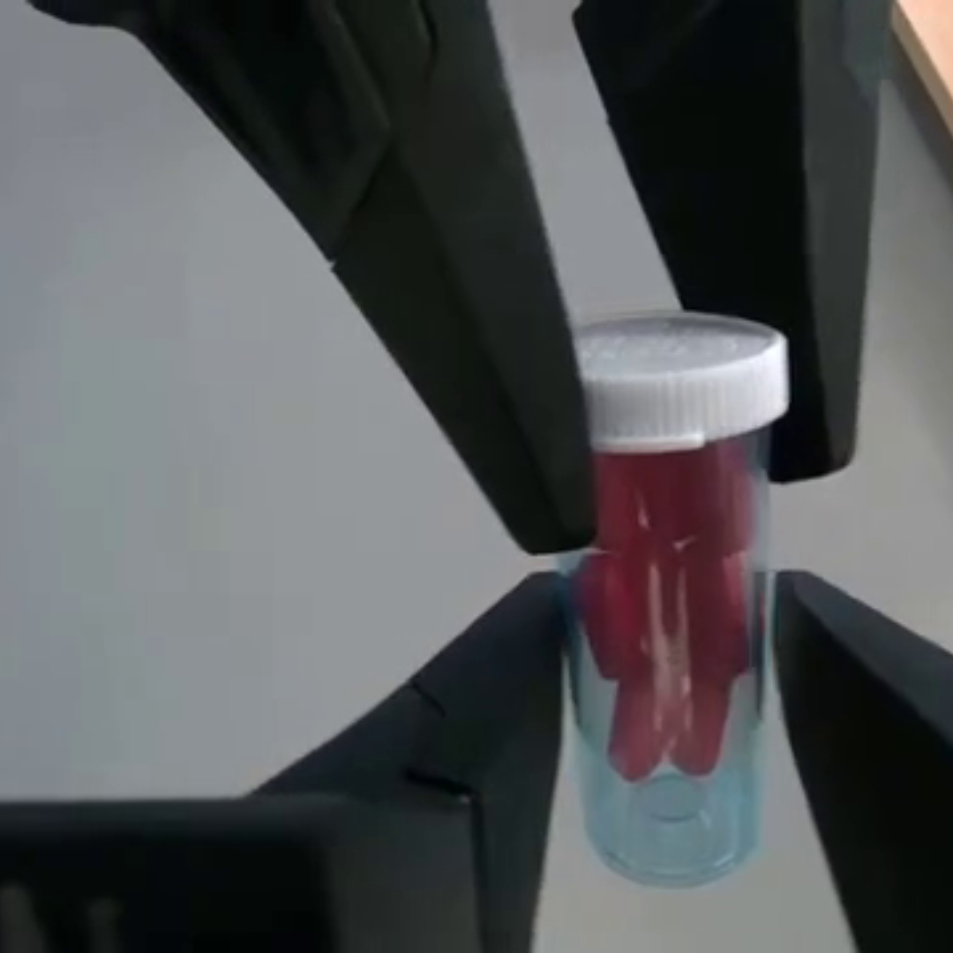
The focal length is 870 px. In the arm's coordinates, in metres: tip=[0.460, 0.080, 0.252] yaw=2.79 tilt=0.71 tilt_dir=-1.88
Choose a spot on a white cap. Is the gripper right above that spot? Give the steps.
White cap: at (684, 371)
Spot straight below the gripper: (691, 618)
Error right in the image: about -0.002 m
Error up in the image: about 0.015 m
Image right, in the arm's axes = (cos(yaw), sin(yaw)) = (cos(2.79), sin(2.79)) = (-0.939, 0.344)
Image up, in the arm's axes = (-sin(yaw), cos(yaw)) = (-0.344, -0.939)
Move = error right * image right + error up * image up = -0.002 * (-0.939, 0.344) + 0.015 * (-0.344, -0.939) = (-0.003, -0.015) m
Goal = tip + move = (0.460, 0.080) + (-0.003, -0.015) = (0.457, 0.065) m
Distance to move = sqrt((-0.003)^2 + (-0.015)^2) = 0.015 m
Lined up (within 0.02 m)? 0.015 < 0.02, so yes
